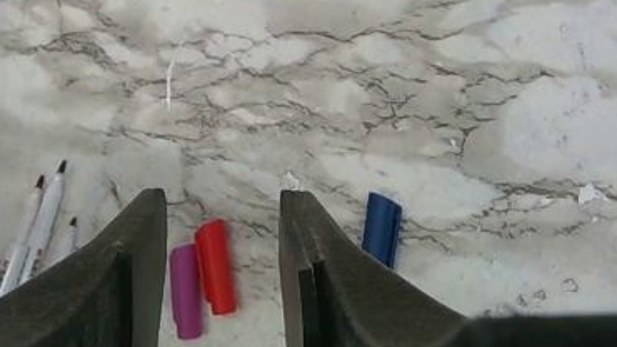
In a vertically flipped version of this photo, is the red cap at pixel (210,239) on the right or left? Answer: left
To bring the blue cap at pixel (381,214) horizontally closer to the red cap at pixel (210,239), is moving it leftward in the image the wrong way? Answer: no
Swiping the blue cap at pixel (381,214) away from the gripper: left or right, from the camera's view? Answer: right
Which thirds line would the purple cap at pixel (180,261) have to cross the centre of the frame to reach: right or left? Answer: right
